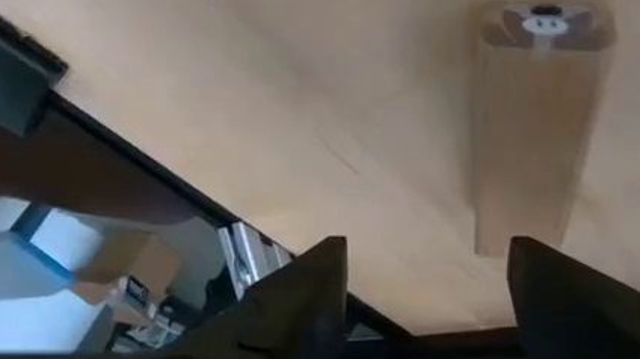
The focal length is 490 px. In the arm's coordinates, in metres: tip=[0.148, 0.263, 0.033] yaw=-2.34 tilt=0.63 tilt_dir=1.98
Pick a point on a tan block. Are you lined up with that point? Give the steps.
Tan block: at (535, 121)
Where the gripper would land if lowered vertically: (462, 136)
Offset right in the image: about 0.014 m
Offset up in the image: about 0.018 m
Image right, in the arm's axes = (cos(yaw), sin(yaw)) = (cos(-2.34), sin(-2.34)) = (-0.696, -0.718)
Image up, in the arm's axes = (-sin(yaw), cos(yaw)) = (0.718, -0.696)
Move = offset right * image right + offset up * image up = 0.014 * (-0.696, -0.718) + 0.018 * (0.718, -0.696) = (0.003, -0.023) m
Goal = tip + move = (0.148, 0.263) + (0.003, -0.023) = (0.151, 0.240) m
Distance to move = sqrt(0.003^2 + (-0.023)^2) = 0.023 m
Lined up (within 0.02 m)? 0.023 >= 0.02, so no
